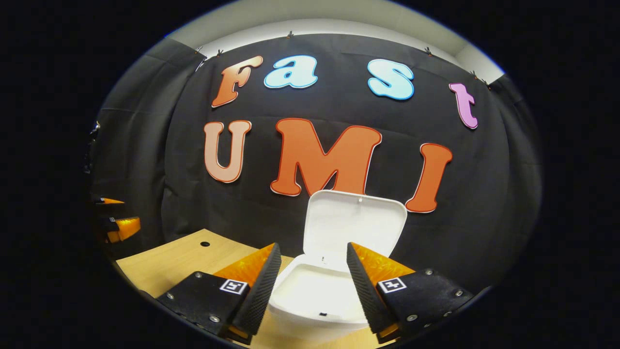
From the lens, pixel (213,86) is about 52 centimeters away.
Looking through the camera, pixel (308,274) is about 30 centimeters away.
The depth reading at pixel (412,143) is 42 centimeters.
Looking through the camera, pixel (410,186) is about 45 centimeters away.
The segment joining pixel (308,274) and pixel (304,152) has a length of 39 centimeters.
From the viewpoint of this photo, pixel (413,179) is 44 centimeters away.
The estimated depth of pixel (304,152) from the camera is 49 centimeters.
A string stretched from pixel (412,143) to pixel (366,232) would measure 38 centimeters.
